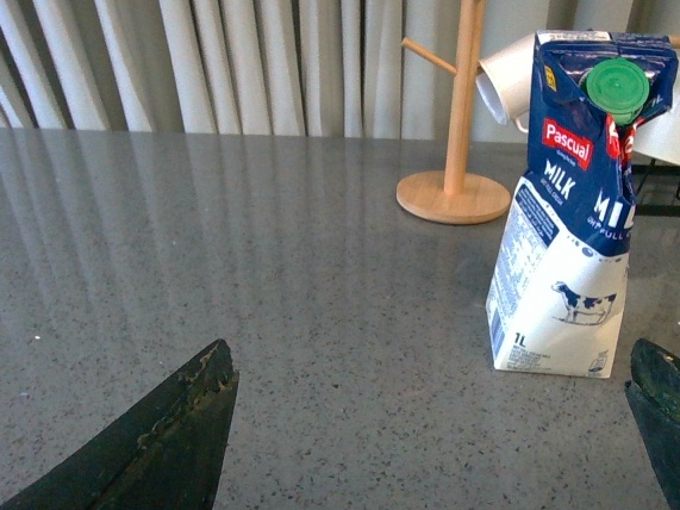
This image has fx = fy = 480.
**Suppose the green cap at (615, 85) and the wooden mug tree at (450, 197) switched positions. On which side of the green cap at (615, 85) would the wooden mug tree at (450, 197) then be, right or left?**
right

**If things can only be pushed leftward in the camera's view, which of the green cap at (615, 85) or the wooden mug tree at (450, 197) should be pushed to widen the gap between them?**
the wooden mug tree

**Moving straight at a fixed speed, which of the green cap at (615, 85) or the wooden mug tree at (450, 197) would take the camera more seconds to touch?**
the wooden mug tree

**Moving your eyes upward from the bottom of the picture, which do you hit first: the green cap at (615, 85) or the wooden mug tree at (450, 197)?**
the wooden mug tree

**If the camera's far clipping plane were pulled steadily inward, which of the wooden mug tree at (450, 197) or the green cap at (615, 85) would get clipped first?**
the wooden mug tree

